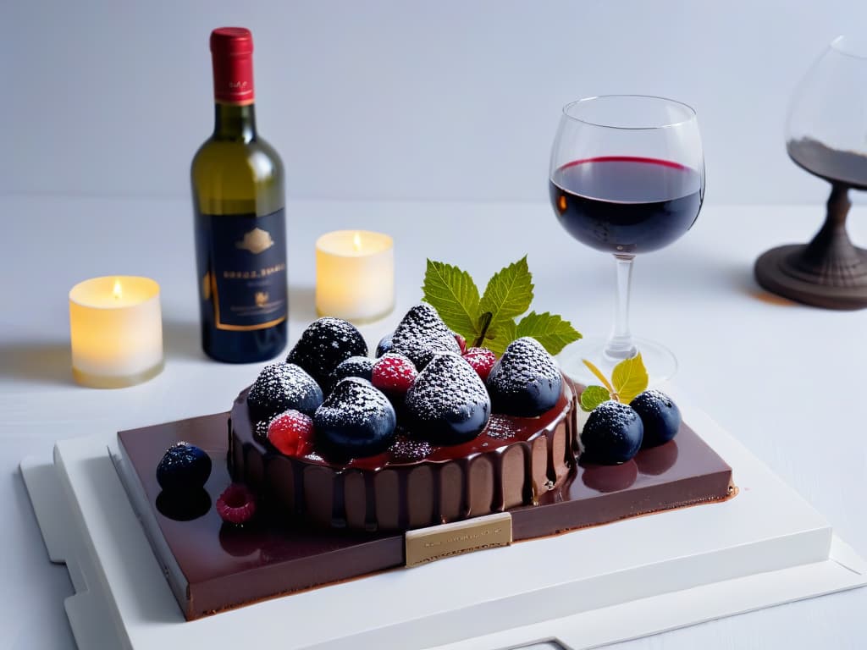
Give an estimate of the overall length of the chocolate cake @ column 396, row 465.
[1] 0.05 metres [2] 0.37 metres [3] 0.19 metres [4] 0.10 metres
[2] 0.37 metres

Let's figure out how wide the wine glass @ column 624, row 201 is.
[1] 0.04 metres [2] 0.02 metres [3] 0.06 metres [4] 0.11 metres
[4] 0.11 metres

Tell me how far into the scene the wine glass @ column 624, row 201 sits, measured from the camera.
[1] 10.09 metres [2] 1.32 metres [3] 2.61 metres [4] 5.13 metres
[2] 1.32 metres

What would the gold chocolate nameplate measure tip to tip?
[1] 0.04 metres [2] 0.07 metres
[2] 0.07 metres

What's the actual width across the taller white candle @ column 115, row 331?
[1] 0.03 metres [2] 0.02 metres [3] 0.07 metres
[3] 0.07 metres

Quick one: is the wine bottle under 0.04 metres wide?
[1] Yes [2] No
[2] No

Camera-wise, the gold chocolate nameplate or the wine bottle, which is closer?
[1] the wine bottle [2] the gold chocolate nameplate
[2] the gold chocolate nameplate

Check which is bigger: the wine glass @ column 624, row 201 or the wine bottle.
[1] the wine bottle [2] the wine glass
[1] the wine bottle

